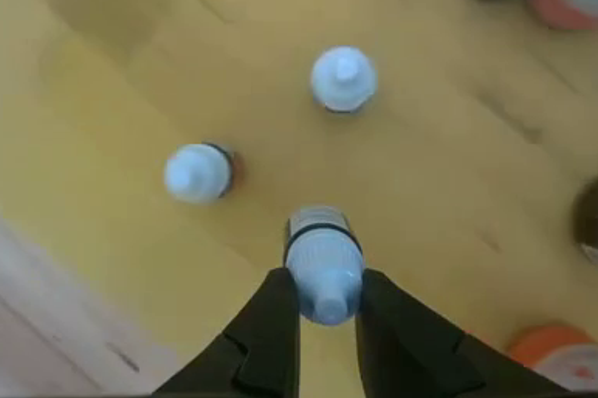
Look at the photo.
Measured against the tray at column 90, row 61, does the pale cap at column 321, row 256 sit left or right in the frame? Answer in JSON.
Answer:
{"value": "right"}
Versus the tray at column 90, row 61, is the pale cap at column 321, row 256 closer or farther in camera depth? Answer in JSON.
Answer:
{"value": "closer"}
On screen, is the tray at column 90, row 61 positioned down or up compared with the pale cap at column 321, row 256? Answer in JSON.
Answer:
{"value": "up"}
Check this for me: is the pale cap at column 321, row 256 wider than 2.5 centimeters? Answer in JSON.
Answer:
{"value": false}
